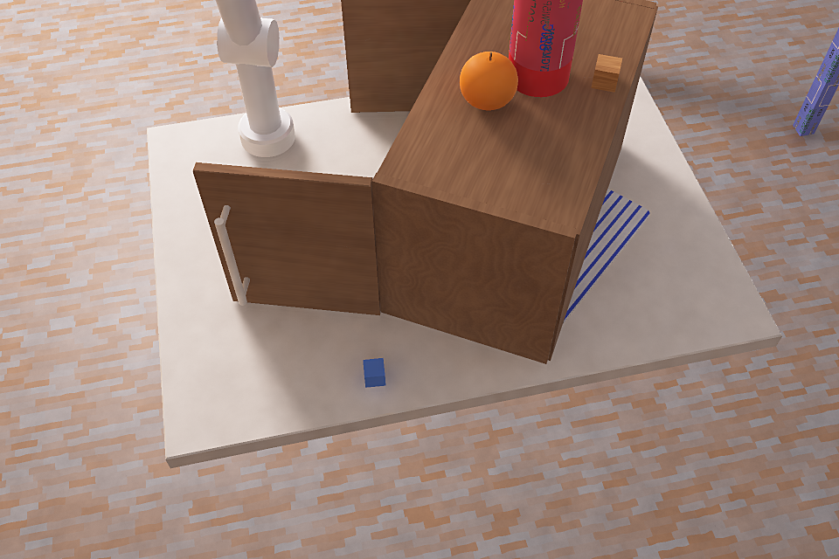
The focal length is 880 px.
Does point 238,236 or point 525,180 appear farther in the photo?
point 238,236

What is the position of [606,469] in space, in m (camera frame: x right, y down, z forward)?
(0.412, 0.420, 1.937)

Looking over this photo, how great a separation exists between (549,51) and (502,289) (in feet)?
0.92

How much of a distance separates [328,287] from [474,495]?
3.014 ft

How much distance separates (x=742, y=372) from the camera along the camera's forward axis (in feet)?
6.82

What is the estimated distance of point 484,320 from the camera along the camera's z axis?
3.653 ft

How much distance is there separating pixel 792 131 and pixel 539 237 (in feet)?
6.23

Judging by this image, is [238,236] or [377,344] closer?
[238,236]

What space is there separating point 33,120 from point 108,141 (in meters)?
0.25

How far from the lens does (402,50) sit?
1311 mm

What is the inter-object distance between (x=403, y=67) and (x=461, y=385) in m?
0.51

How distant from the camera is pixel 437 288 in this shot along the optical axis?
3.592 feet

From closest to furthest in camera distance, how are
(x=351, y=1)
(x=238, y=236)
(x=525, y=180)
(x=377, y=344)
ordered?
(x=525, y=180)
(x=238, y=236)
(x=377, y=344)
(x=351, y=1)

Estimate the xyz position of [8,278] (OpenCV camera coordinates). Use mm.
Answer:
(-1053, -3, 2247)

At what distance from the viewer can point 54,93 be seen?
8.691 ft

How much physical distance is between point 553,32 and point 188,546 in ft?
4.46

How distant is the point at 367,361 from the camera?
111.4 cm

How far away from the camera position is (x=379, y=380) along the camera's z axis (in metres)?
1.11

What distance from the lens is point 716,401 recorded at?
2.03 metres

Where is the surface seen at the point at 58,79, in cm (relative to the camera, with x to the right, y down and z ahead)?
(-110.6, -61.4, 268.5)

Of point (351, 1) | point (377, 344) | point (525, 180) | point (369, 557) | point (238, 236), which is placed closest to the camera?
point (525, 180)

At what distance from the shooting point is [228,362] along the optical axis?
3.752 ft
